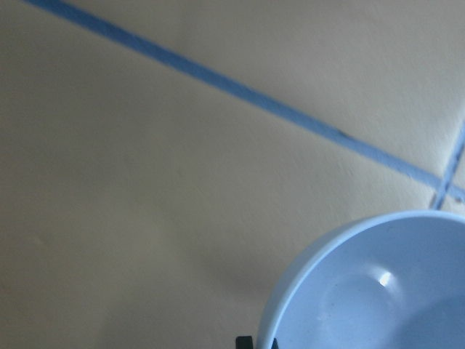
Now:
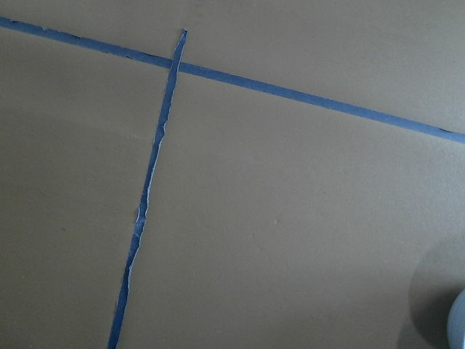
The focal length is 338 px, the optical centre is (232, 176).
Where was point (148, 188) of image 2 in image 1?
out of view
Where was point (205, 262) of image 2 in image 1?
out of view
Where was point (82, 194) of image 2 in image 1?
out of view
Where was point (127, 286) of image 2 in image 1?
out of view
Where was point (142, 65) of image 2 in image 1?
out of view
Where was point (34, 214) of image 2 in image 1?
out of view
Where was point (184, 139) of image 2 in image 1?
out of view
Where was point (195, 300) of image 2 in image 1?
out of view
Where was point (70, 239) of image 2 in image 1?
out of view
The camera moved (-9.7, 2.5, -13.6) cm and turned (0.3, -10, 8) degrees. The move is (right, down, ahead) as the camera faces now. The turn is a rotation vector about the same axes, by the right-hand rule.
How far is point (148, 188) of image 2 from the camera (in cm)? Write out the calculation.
In image 1: out of view, so can't triangulate
Estimated depth ≈ 35.2 cm
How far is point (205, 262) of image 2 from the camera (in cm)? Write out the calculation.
In image 1: out of view, so can't triangulate
Estimated depth ≈ 35.9 cm
